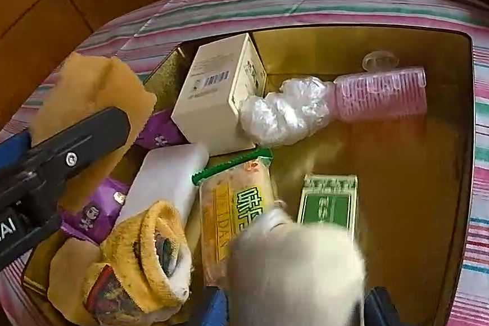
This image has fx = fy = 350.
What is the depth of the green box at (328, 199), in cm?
19.0
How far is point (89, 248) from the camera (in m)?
0.210
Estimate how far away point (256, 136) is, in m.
0.240
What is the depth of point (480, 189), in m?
0.196
